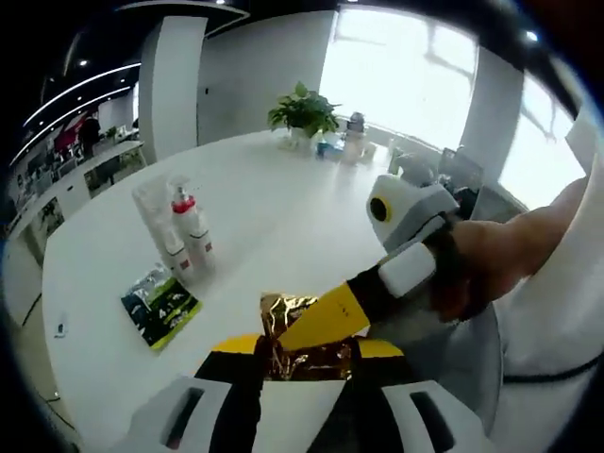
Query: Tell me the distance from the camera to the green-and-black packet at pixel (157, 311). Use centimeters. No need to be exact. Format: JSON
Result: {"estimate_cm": 24}
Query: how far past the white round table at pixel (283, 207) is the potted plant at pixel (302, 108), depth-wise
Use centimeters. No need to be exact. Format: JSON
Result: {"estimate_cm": 31}
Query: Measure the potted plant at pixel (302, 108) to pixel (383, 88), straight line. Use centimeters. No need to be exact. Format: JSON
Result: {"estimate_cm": 146}
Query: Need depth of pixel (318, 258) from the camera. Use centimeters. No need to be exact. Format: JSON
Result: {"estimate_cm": 40}
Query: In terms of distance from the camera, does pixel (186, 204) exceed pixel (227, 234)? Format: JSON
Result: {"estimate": false}
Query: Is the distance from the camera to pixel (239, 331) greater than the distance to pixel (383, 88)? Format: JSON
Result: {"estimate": false}
